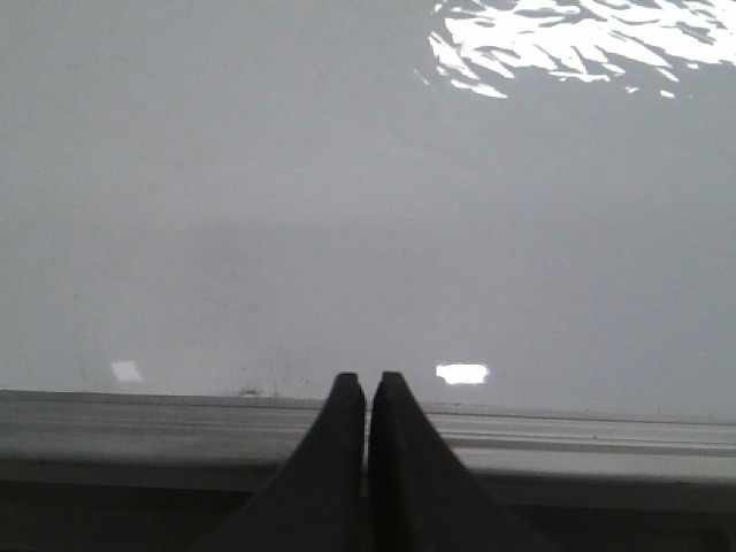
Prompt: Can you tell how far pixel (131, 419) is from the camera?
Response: ~0.159 meters

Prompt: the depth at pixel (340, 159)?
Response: ~0.172 meters

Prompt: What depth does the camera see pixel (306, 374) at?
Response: ~0.167 meters

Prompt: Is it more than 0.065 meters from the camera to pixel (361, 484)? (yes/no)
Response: Yes

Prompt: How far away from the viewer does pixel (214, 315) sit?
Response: ~0.169 meters

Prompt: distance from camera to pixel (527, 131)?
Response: ~0.176 meters

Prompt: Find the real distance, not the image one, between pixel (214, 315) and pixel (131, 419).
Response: ~0.036 meters

